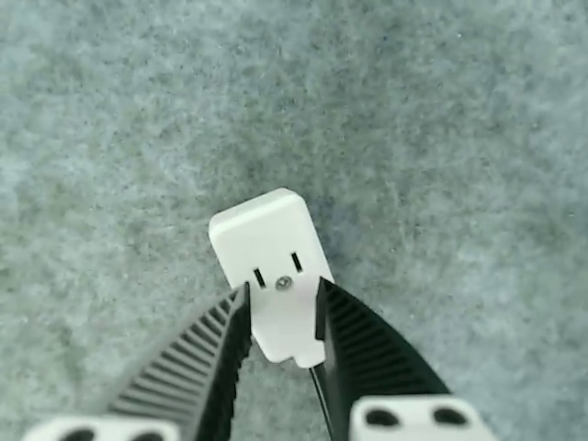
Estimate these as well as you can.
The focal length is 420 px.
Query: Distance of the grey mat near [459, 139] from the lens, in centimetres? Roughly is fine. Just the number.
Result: 14
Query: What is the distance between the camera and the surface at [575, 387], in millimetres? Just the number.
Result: 156
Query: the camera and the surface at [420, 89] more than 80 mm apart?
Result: Yes
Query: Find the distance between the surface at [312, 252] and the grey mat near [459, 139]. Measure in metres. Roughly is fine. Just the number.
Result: 0.06
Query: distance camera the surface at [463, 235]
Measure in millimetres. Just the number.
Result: 143
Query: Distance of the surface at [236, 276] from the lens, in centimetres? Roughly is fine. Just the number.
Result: 12
